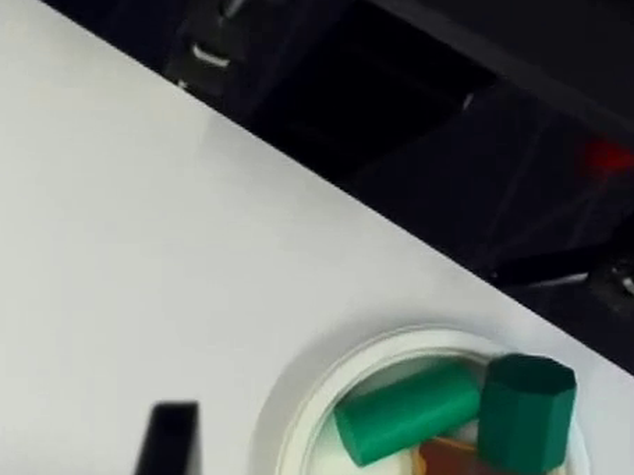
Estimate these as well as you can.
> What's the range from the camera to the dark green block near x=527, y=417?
The depth is 43.8 centimetres.
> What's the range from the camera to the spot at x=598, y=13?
The depth is 35.2 centimetres.
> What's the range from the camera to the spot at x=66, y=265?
The depth is 43.4 centimetres.
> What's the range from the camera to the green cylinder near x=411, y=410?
The depth is 44.1 centimetres.
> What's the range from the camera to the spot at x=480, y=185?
The depth is 132.8 centimetres.
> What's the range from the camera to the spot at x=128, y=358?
The depth is 43.7 centimetres.
